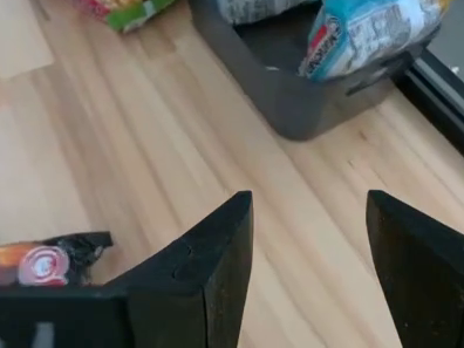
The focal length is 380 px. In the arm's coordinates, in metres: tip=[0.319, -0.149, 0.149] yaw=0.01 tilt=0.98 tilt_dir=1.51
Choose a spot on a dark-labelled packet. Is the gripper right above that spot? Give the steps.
Dark-labelled packet: at (50, 261)
Where the gripper would land: (268, 314)
Offset right in the picture ≈ -0.124 m
Offset up in the picture ≈ 0.016 m
Picture right, in the arm's axes = (cos(yaw), sin(yaw)) = (cos(0.01), sin(0.01)) = (1.000, 0.010)
Picture up, in the arm's axes = (-sin(yaw), cos(yaw)) = (-0.010, 1.000)
Move = offset right * picture right + offset up * picture up = -0.124 * (1.000, 0.010) + 0.016 * (-0.010, 1.000) = (-0.124, 0.015) m
New position = tip + move = (0.319, -0.149) + (-0.124, 0.015) = (0.195, -0.134) m
Distance to move = sqrt((-0.124)^2 + 0.015^2) = 0.125 m
Lined up (within 0.02 m)? 0.125 >= 0.02, so no
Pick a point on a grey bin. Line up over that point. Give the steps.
Grey bin: at (302, 107)
Where the gripper would land: (268, 314)
Offset right in the picture ≈ 0.017 m
Offset up in the picture ≈ 0.125 m
Picture right, in the arm's axes = (cos(yaw), sin(yaw)) = (cos(0.01), sin(0.01)) = (1.000, 0.010)
Picture up, in the arm's axes = (-sin(yaw), cos(yaw)) = (-0.010, 1.000)
Move = offset right * picture right + offset up * picture up = 0.017 * (1.000, 0.010) + 0.125 * (-0.010, 1.000) = (0.016, 0.125) m
New position = tip + move = (0.319, -0.149) + (0.016, 0.125) = (0.335, -0.024) m
Distance to move = sqrt(0.016^2 + 0.125^2) = 0.126 m
Already lined up (within 0.02 m)? 0.126 >= 0.02, so no
